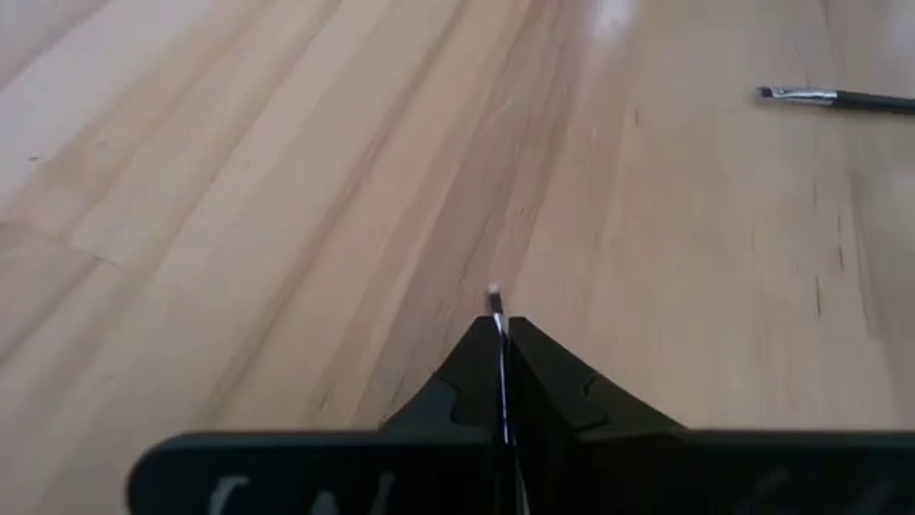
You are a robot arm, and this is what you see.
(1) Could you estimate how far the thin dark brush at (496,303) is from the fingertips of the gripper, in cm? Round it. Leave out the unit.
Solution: 1
